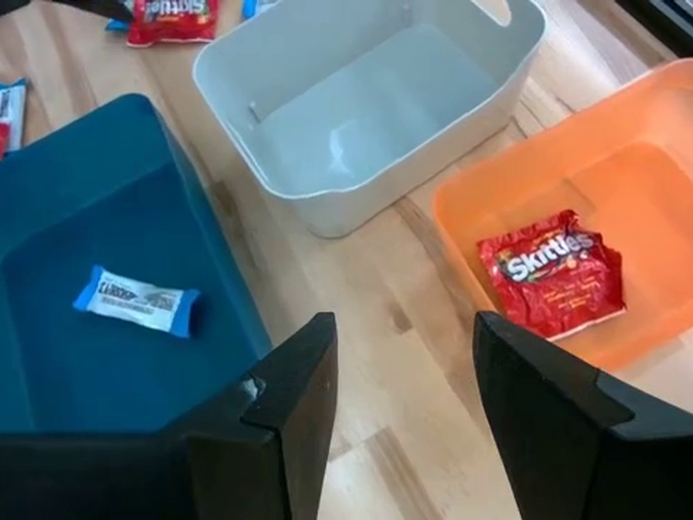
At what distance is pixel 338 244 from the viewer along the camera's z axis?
330 millimetres

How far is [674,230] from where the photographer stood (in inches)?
11.26

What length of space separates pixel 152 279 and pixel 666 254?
34.7cm

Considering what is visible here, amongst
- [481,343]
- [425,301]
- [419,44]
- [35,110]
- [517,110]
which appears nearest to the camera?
[481,343]

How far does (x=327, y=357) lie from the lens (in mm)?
83

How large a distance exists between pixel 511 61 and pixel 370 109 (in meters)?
0.107

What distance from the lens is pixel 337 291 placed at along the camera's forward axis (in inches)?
12.57

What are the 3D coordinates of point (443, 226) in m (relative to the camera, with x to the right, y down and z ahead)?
(0.058, -0.020, 0.276)

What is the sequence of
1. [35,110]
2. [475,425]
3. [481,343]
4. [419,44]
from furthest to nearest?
[35,110] > [419,44] > [475,425] > [481,343]

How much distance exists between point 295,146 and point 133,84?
0.171 meters

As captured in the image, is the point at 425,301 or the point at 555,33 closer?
the point at 425,301

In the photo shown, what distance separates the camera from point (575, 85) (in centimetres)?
33.4

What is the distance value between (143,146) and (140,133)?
0.012m

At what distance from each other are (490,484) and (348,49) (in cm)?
31.9

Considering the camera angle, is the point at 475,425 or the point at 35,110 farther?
the point at 35,110

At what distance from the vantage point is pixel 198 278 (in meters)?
0.340

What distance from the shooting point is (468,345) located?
29.1cm

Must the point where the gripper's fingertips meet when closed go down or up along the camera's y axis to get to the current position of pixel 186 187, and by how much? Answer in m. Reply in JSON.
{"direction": "up", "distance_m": 0.062}

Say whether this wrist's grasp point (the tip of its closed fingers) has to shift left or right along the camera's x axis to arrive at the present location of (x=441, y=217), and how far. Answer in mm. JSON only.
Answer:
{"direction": "right", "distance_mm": 37}

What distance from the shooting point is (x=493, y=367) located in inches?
3.62

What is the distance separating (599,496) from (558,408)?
0.042 feet

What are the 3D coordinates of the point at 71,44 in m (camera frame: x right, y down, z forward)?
(-0.257, -0.203, 0.449)

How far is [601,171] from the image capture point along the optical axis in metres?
0.307

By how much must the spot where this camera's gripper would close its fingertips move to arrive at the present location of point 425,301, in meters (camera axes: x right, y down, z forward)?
(0.035, 0.009, 0.197)

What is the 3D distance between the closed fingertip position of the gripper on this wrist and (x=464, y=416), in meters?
0.194

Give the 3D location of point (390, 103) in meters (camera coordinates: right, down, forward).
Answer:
(0.034, -0.120, 0.357)
